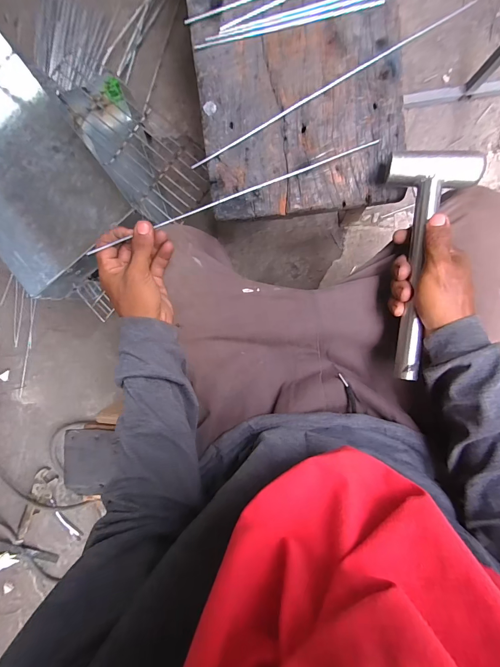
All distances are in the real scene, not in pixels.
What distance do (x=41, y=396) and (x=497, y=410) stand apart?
1.006 metres

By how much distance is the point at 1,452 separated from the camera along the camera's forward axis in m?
0.878

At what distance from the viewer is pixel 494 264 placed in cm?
36.3

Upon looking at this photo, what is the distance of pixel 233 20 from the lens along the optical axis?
0.386m

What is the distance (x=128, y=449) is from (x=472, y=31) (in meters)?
1.078

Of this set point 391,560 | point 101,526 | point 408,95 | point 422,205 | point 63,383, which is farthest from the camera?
point 63,383

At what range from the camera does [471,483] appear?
308mm

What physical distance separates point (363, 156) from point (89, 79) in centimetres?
59.1

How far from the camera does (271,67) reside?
392 mm

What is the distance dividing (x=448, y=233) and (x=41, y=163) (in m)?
0.627

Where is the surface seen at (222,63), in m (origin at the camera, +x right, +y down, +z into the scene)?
(-0.034, -0.329, 0.393)

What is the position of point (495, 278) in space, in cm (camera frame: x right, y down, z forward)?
(27.8, -6.1, 36.3)

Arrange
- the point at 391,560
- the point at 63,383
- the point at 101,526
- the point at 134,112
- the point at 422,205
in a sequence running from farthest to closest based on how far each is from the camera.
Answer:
the point at 63,383
the point at 134,112
the point at 422,205
the point at 101,526
the point at 391,560

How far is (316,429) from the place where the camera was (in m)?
0.384

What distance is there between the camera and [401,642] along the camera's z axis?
0.136 meters

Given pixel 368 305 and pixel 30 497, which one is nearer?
pixel 368 305

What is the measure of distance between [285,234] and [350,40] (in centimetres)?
42.1

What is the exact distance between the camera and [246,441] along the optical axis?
40.9 centimetres

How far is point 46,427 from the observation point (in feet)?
2.927

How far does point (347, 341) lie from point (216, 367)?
0.172 meters

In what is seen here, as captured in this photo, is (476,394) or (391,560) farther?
(476,394)

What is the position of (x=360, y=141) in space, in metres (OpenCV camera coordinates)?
(0.136, -0.237, 0.397)

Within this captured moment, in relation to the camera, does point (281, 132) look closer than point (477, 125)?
Yes
